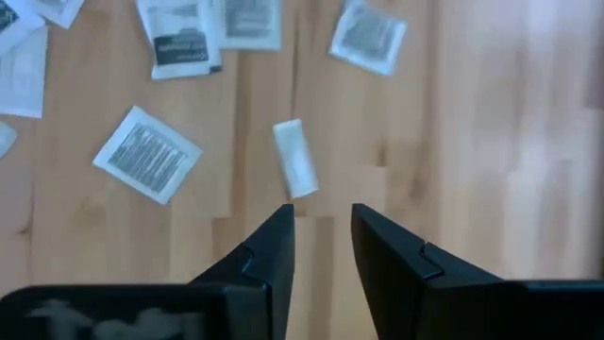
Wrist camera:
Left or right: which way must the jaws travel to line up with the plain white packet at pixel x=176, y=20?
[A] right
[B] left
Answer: B
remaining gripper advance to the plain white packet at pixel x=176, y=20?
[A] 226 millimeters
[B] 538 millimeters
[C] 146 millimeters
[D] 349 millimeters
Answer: C
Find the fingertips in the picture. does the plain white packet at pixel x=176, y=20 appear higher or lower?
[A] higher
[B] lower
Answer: A
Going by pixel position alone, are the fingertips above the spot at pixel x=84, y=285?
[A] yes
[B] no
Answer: A
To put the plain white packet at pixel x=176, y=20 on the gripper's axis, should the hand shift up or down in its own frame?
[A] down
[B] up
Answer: B
